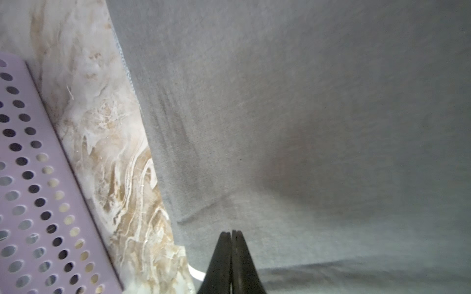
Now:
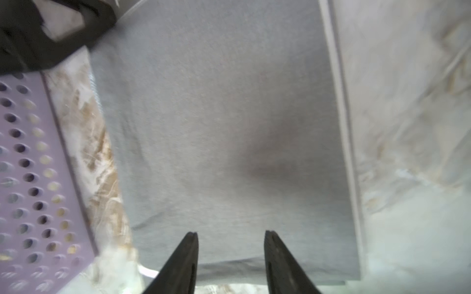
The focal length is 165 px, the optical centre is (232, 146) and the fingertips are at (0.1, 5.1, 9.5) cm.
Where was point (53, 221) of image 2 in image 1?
[78, 266]
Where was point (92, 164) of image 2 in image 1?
[107, 205]
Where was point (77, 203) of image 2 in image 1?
[99, 242]
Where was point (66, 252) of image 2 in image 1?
[94, 292]
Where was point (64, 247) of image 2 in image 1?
[92, 289]
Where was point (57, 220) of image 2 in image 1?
[81, 265]
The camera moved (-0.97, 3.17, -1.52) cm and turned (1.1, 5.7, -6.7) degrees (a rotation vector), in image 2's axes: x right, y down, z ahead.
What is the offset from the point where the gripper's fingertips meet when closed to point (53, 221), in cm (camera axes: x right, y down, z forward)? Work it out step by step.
In image 1: (78, 266)
Lens distortion: small, but non-square pixels can throw off triangulation
Estimated depth ≈ 17.9 cm
Right of the camera ≈ -19.5 cm
Down from the camera ≈ 7.6 cm
Offset = (right, down, depth) - fingertips = (-19.5, 7.6, 17.9) - (0.1, 5.1, 9.5) = (-19.6, 2.5, 8.4) cm
Between the fingers? no
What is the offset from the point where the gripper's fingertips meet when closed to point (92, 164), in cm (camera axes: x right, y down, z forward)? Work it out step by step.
In image 1: (107, 205)
Lens distortion: small, but non-square pixels can throw off triangulation
Estimated depth ≈ 20.1 cm
Right of the camera ≈ -17.1 cm
Down from the camera ≈ 2.0 cm
Offset = (right, down, depth) - fingertips = (-17.1, 2.0, 20.1) - (0.1, 5.1, 9.5) = (-17.2, -3.1, 10.6) cm
Between the fingers? no
